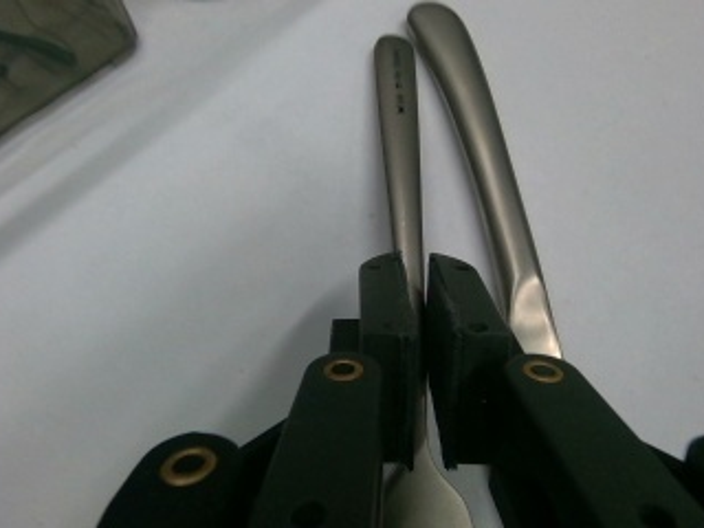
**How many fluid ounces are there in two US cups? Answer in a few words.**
16 fluid ounces

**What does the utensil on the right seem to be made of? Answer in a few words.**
Silvery metal

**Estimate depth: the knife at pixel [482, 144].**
136 mm

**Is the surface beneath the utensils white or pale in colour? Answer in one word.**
Yes

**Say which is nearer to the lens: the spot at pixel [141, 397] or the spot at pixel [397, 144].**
the spot at pixel [141, 397]

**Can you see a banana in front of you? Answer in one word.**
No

